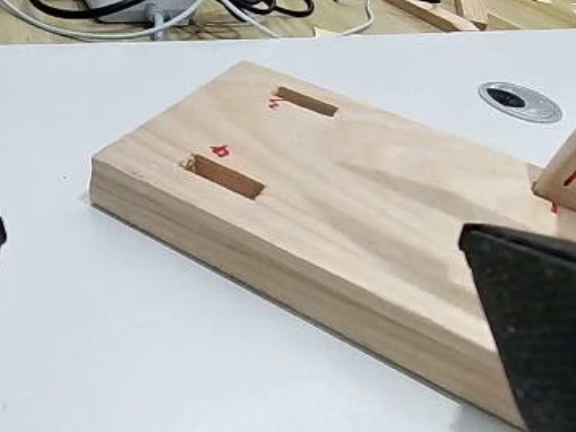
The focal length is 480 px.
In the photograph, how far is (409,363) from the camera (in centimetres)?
17.5

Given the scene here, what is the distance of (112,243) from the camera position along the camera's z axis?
0.199m

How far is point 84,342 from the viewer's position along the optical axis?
0.162 metres

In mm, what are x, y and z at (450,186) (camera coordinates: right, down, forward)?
(73, -13, 226)

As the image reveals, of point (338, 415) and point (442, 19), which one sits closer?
point (338, 415)

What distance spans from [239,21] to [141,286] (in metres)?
0.346

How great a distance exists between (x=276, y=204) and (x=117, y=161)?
0.070 m

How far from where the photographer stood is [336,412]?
164 millimetres

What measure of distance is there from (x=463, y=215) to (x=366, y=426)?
99 millimetres

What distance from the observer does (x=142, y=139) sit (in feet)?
0.682

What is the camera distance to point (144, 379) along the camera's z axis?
157mm

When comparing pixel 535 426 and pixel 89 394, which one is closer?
pixel 535 426

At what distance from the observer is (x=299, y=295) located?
182mm

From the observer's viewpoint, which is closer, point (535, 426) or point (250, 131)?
point (535, 426)

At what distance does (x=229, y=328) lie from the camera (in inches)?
7.07

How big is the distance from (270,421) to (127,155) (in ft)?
0.397

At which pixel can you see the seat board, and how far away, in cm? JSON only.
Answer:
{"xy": [362, 201], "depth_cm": 20.5}

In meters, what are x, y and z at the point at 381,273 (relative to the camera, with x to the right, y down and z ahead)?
(0.033, 0.021, 0.177)
